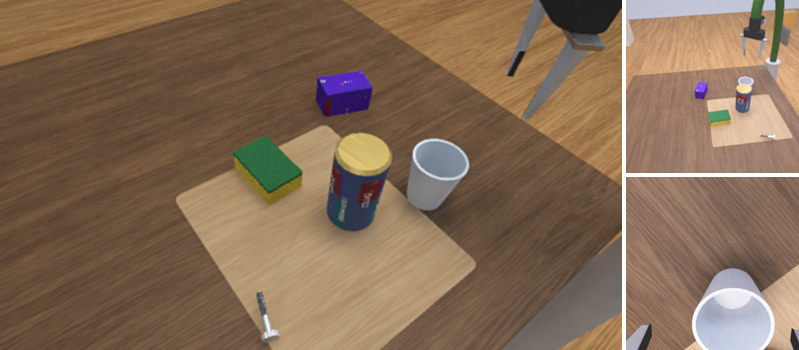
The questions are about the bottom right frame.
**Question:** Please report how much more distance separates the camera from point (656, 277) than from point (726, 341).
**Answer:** 48 mm

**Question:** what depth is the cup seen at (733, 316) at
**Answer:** 327 mm

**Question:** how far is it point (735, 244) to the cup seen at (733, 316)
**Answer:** 78 mm

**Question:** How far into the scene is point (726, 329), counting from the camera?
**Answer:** 307 mm

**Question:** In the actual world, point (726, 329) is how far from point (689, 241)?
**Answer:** 99 mm

